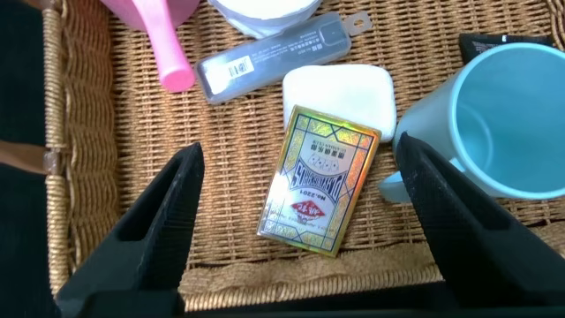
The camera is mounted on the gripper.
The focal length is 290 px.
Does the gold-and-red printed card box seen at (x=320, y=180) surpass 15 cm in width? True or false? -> False.
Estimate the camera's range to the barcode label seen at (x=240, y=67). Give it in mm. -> Roughly 228 mm.
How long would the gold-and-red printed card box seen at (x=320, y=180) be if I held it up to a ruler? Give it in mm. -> Roughly 100 mm.
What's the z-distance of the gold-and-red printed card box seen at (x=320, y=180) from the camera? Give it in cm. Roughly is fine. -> Roughly 21 cm.
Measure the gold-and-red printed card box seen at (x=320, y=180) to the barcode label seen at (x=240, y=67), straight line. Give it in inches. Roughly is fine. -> Roughly 4 in.
